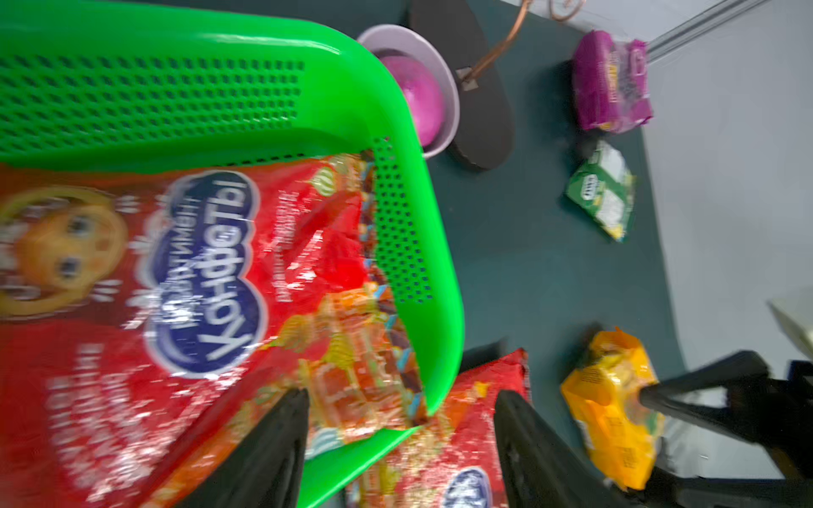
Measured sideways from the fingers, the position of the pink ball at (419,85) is 1.5 centimetres to the right.
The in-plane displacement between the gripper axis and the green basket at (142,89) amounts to 15.3 centimetres to the left and 9.0 centimetres up.
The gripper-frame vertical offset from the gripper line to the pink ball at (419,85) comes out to 9.3 centimetres up.
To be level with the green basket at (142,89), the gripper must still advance 12.6 centimetres.
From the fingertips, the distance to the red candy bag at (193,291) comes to 14.5 centimetres.
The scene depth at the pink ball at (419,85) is 24.9 centimetres.
